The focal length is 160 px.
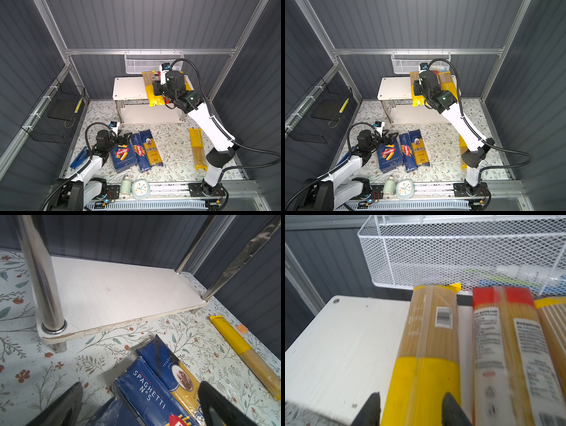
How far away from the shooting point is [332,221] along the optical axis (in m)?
0.381

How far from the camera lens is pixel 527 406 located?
6.10 inches

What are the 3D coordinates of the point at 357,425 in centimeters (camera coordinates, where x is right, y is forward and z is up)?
(-3.0, 6.8, -4.2)

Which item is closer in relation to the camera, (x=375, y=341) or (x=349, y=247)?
(x=375, y=341)

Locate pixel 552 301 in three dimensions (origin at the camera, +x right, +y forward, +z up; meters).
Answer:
(0.181, 0.244, 0.027)

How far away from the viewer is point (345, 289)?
0.584 meters

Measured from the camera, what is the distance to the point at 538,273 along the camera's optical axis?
28.6cm

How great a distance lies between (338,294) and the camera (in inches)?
24.31

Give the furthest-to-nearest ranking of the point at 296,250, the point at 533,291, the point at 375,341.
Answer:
the point at 296,250 → the point at 533,291 → the point at 375,341

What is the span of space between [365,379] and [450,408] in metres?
0.165

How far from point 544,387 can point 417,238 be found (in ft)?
0.779

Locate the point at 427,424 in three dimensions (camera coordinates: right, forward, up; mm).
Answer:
(1, 154, -92)

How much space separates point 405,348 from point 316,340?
169mm

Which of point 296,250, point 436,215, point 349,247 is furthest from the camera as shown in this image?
point 296,250

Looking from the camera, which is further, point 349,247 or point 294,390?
point 349,247

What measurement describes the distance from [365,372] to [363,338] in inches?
2.27

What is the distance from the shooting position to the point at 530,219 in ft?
0.935

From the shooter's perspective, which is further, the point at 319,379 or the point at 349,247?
the point at 349,247

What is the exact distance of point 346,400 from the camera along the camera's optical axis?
0.196m

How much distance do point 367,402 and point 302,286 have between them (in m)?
0.722

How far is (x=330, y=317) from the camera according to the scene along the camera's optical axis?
0.961 feet

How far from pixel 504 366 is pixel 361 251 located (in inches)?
17.87

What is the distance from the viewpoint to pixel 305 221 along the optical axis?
39.9 centimetres
